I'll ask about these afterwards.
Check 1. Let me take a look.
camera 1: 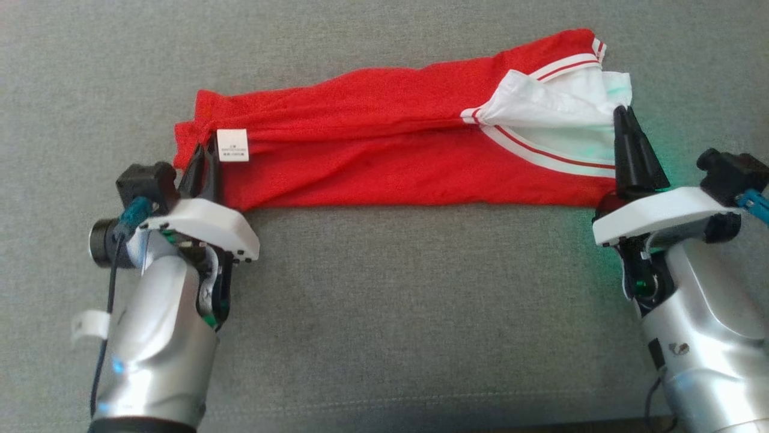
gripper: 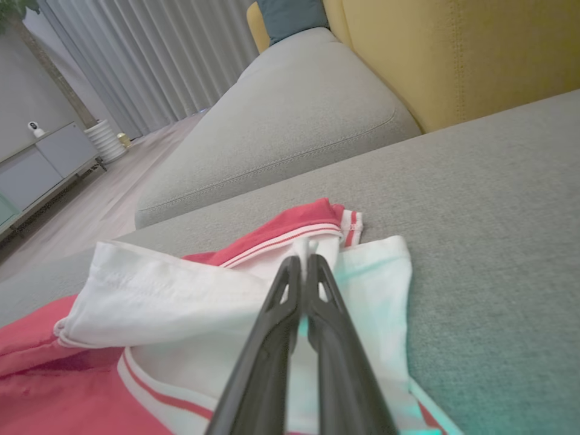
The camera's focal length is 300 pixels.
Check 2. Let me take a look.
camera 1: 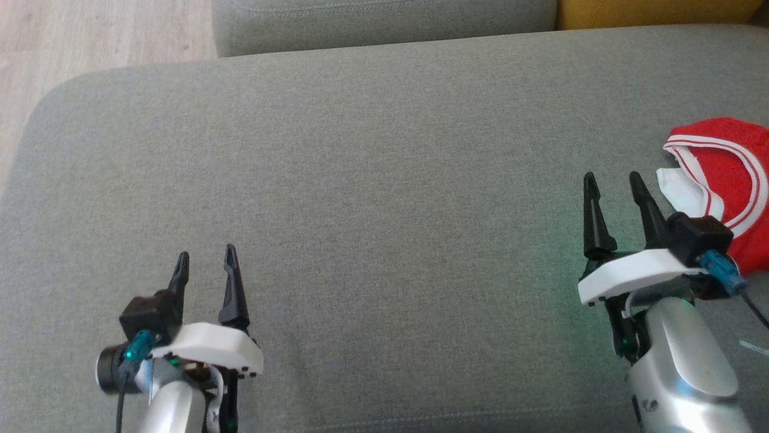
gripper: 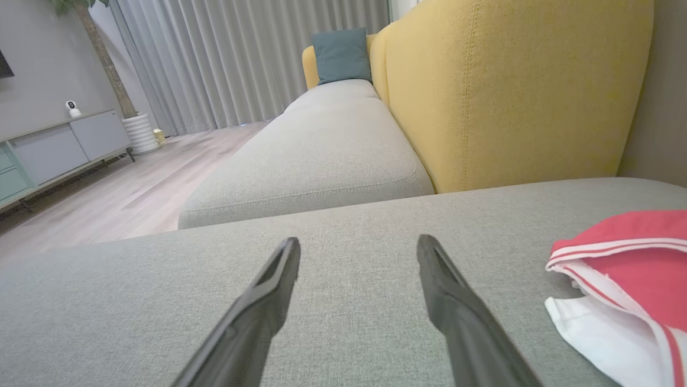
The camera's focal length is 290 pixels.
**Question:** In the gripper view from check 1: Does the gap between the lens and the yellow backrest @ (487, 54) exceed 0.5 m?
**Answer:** no

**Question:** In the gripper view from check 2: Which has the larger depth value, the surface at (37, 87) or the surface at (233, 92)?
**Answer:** the surface at (233, 92)

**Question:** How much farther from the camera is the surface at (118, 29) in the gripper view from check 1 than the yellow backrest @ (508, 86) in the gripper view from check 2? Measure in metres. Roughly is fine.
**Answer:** 2.81 m

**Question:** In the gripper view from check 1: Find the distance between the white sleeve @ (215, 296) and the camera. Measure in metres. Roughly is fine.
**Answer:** 0.13 m

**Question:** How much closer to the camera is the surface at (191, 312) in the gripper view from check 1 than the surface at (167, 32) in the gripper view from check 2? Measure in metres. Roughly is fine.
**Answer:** 3.29 m

